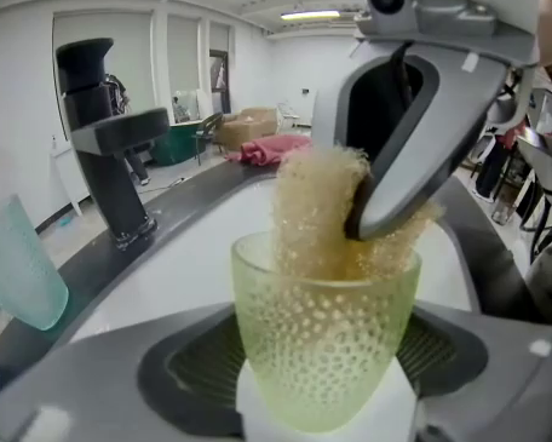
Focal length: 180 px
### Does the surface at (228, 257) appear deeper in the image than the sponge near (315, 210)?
Yes.

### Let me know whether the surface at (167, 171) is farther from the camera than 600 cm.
No.

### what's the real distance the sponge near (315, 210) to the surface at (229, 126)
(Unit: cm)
321.6 cm.

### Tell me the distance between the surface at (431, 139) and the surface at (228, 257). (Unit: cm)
19.6 cm.

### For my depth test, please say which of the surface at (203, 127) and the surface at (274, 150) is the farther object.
The surface at (203, 127).

